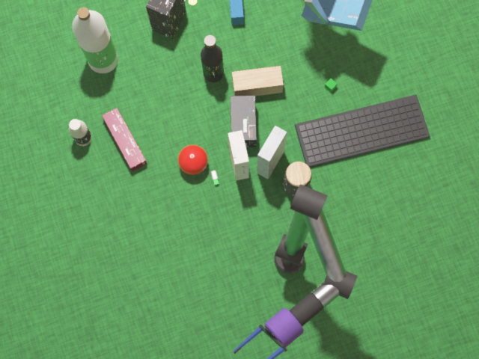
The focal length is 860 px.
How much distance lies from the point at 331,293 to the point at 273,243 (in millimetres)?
368

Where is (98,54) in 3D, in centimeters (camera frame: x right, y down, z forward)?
(-38.5, -34.2, 234.1)

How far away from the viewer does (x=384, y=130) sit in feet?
7.895

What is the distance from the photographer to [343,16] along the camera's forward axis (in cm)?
225.3

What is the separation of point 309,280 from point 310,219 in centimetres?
44.3

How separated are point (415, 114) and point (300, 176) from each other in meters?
0.407

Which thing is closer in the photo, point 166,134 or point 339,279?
point 339,279

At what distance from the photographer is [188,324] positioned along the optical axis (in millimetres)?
2297

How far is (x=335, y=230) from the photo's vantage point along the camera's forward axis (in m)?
2.355

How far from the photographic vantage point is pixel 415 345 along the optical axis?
2.276m

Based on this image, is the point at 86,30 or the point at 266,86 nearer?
the point at 86,30

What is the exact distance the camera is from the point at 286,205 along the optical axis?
2.374 metres

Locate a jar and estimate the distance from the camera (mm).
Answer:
[296, 177], 2264 mm

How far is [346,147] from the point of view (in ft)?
7.869

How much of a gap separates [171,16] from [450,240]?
3.241ft

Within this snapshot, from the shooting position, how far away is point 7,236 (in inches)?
92.97

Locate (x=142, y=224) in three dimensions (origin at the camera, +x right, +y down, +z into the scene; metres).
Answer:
(-0.267, 0.125, 2.365)
